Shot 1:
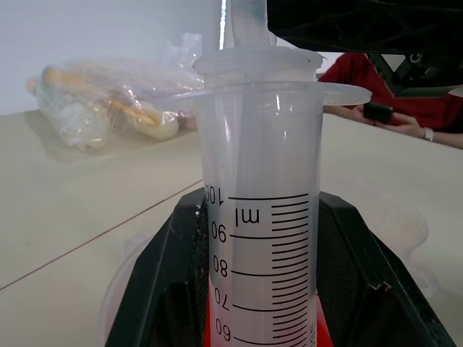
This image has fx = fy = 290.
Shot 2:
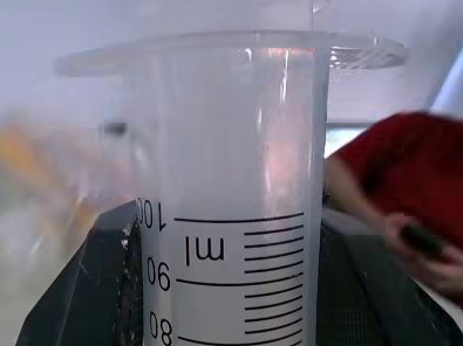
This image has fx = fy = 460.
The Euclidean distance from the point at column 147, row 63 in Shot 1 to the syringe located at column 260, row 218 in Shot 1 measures 19.7in.
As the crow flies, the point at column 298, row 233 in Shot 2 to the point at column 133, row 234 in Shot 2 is 1.2in.
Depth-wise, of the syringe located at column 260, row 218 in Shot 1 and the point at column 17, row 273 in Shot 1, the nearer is the syringe located at column 260, row 218 in Shot 1.
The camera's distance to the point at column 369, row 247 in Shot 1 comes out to 2.5in.
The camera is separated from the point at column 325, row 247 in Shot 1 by 3.1in.
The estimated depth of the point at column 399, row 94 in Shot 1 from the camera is 4.2in.
